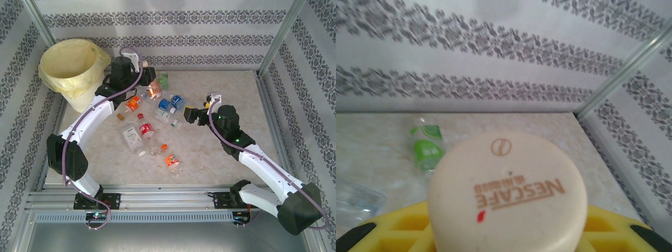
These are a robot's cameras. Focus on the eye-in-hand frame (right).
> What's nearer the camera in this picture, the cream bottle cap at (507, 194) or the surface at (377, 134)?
cream bottle cap at (507, 194)
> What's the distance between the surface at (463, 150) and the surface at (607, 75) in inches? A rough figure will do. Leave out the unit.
29
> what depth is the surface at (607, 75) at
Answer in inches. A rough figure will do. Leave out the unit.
27
